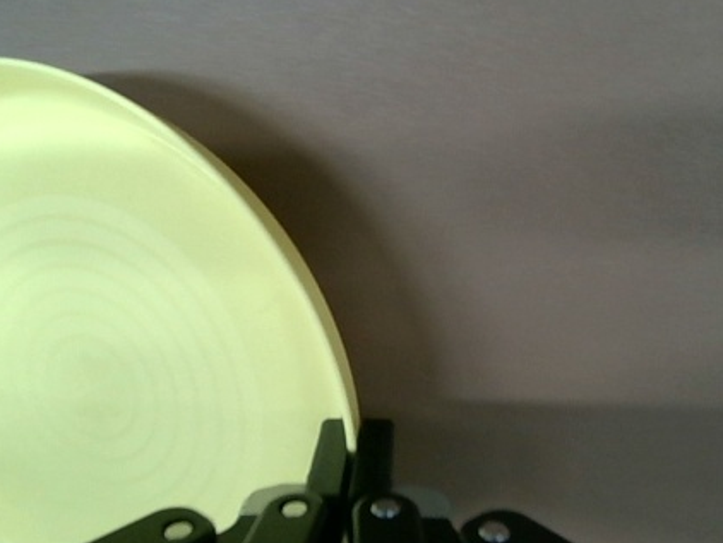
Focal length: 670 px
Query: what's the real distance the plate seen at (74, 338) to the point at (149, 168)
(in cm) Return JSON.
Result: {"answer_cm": 6.1}
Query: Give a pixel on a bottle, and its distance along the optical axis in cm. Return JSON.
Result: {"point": null, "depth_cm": null}
